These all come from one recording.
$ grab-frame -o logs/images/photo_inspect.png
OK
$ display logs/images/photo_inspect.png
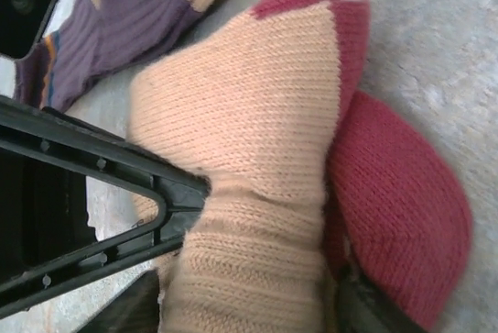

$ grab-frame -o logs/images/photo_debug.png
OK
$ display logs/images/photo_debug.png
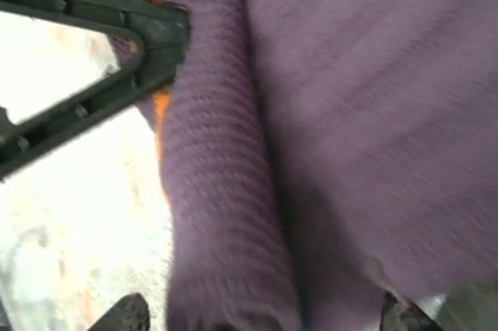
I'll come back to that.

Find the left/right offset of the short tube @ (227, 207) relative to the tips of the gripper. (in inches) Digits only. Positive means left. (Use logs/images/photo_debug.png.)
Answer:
0.3
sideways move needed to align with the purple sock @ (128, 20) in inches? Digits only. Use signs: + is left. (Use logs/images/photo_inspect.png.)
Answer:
2.9
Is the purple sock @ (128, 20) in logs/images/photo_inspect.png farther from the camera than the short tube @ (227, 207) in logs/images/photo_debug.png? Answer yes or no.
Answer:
Yes.
